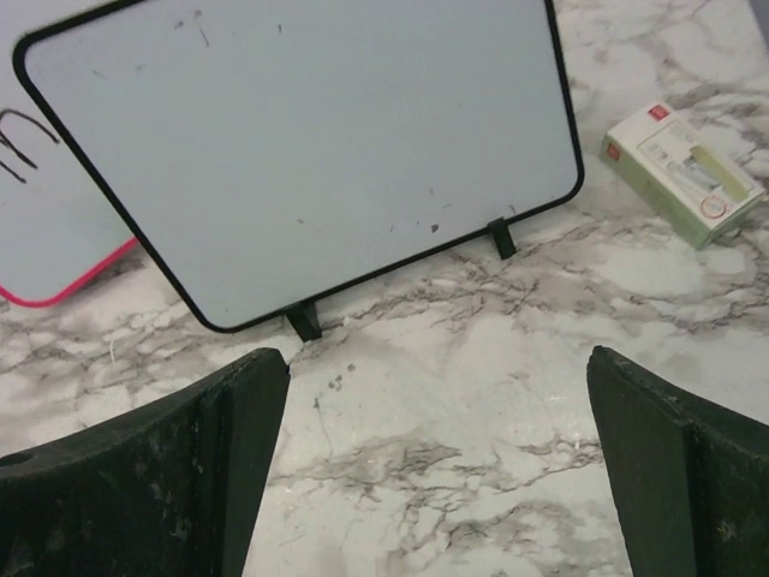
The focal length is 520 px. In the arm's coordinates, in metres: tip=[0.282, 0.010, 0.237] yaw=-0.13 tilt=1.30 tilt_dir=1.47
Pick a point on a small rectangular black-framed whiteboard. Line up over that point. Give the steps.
Small rectangular black-framed whiteboard: pixel (306, 137)
Where the gripper would land: (484, 454)
Error right in the image ≈ -0.097 m
Error up in the image ≈ 0.178 m
Image right, in the arm's axes = (cos(yaw), sin(yaw)) = (cos(-0.13), sin(-0.13)) = (0.992, -0.130)
Image up, in the arm's axes = (-sin(yaw), cos(yaw)) = (0.130, 0.992)
Move = error right × image right + error up × image up = -0.097 × (0.992, -0.130) + 0.178 × (0.130, 0.992) = (-0.073, 0.189) m
Target = tip + move = (0.282, 0.010) + (-0.073, 0.189) = (0.209, 0.199) m
Distance to move = √((-0.073)² + 0.189²) = 0.203 m
Lined up before the move (within 0.02 m)? 0.203 ≥ 0.02, so no
